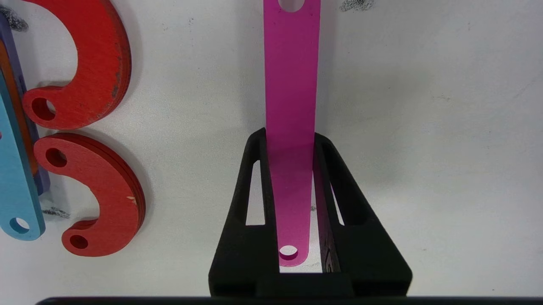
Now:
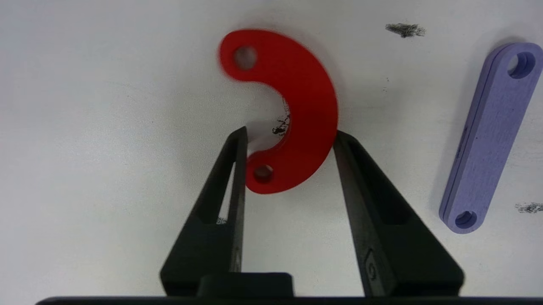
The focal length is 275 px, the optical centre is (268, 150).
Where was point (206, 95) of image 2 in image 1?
out of view
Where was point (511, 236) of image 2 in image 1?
out of view
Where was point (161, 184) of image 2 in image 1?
out of view
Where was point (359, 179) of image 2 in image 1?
on the gripper
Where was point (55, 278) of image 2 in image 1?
out of view
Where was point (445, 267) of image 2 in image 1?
on the gripper
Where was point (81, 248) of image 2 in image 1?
out of view
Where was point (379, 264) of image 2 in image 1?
on the gripper
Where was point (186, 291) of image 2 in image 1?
on the gripper
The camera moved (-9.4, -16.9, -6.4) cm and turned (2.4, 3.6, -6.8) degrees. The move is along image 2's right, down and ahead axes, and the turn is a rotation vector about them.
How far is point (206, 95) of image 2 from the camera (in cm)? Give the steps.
In image 1: out of view, so can't triangulate
Estimated depth ~ 12.1 cm
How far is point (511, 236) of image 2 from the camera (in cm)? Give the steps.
In image 1: out of view, so can't triangulate
Estimated depth ~ 14.3 cm
